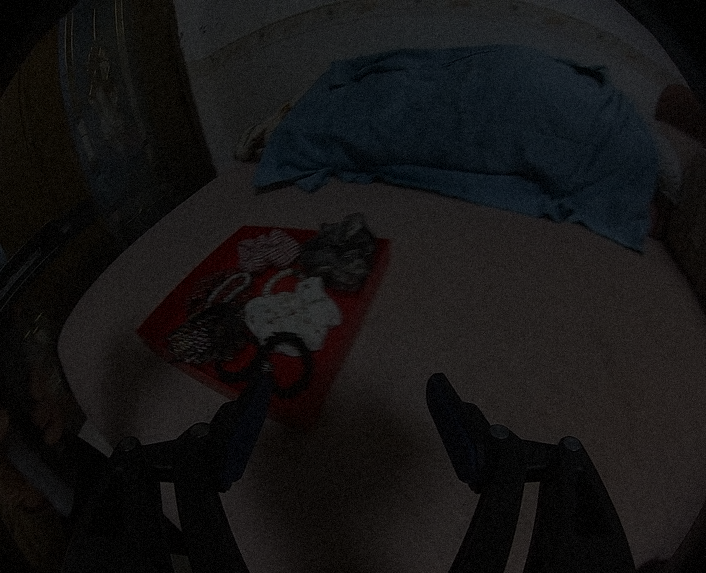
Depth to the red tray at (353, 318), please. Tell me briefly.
The red tray at (353, 318) sits 244mm from the camera.

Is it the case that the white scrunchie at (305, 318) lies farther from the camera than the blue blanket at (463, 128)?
No.

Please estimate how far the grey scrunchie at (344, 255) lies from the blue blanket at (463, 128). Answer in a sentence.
The grey scrunchie at (344, 255) and the blue blanket at (463, 128) are 394mm apart.

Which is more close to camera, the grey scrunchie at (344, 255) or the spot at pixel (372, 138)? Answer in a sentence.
Of the grey scrunchie at (344, 255) and the spot at pixel (372, 138), the shallower in depth is the grey scrunchie at (344, 255).

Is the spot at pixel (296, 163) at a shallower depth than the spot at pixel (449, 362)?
No.

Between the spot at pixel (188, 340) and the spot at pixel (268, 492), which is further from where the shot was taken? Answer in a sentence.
Of the pair the spot at pixel (268, 492) and the spot at pixel (188, 340), the one farther out is the spot at pixel (188, 340).

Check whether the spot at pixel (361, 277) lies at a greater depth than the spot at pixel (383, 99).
No.

